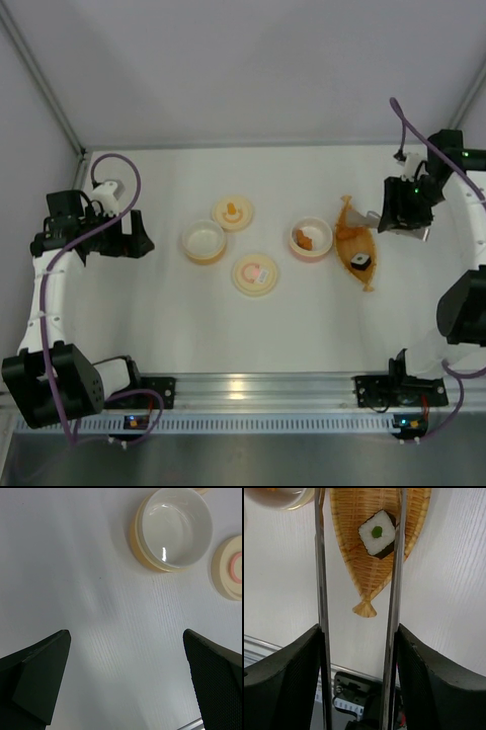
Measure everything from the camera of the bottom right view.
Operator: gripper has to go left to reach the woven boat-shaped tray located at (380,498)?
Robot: Nope
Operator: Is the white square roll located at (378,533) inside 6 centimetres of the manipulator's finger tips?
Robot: Nope
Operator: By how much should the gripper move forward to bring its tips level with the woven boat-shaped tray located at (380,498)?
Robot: Around 17.8 centimetres
